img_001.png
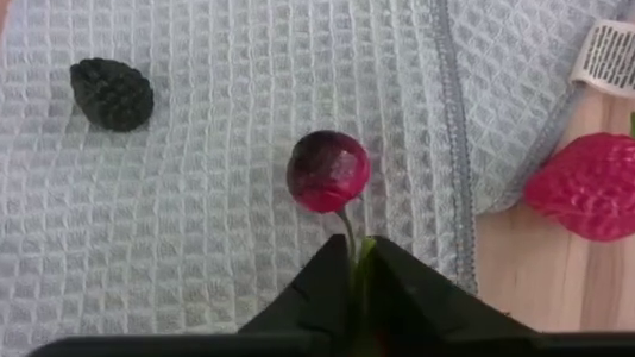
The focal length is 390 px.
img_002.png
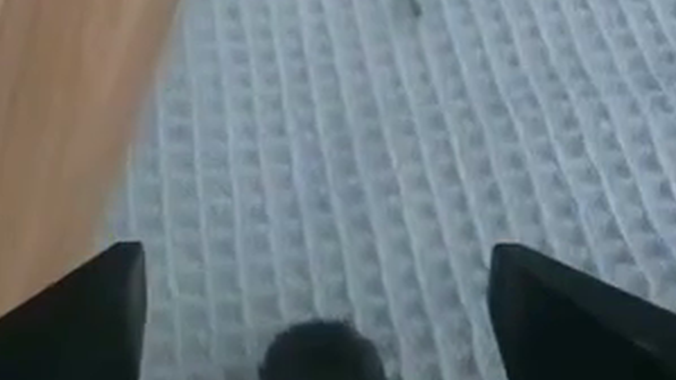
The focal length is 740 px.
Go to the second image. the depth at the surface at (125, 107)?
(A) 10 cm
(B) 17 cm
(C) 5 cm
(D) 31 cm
B
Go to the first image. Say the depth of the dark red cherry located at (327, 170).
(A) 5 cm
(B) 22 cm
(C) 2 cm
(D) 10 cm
D
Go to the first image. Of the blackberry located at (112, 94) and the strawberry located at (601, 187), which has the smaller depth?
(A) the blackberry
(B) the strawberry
B
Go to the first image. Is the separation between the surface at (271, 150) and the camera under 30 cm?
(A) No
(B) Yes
B
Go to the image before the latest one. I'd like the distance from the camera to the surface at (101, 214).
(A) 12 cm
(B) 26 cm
A
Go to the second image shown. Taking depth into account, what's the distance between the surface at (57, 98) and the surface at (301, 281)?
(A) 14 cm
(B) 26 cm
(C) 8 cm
C
